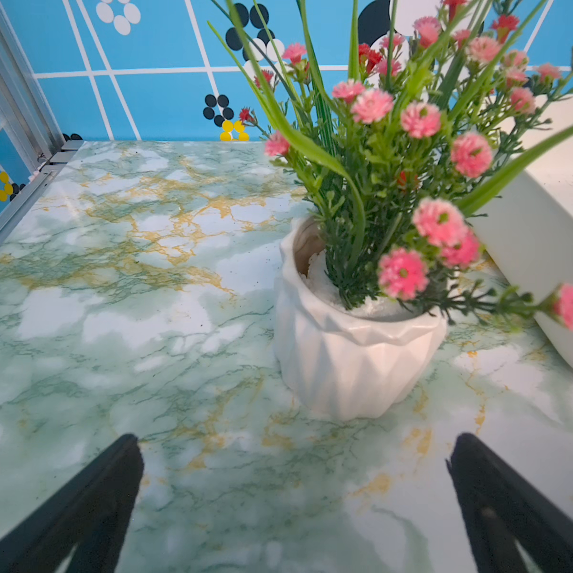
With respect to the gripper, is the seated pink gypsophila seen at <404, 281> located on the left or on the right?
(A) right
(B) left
(A) right
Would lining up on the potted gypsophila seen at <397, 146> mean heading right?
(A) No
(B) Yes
(B) Yes
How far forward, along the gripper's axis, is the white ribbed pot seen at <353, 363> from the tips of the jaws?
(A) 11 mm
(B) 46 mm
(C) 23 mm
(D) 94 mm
(B) 46 mm
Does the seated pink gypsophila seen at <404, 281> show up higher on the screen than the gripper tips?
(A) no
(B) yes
(B) yes
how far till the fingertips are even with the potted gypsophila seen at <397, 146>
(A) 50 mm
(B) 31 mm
(B) 31 mm
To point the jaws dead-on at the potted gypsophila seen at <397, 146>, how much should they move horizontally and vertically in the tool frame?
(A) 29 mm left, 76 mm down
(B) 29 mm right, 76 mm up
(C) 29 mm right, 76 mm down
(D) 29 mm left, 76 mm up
(B) 29 mm right, 76 mm up
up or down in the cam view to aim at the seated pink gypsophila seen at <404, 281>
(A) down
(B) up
(B) up
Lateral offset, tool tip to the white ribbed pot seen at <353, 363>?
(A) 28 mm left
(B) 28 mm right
(B) 28 mm right
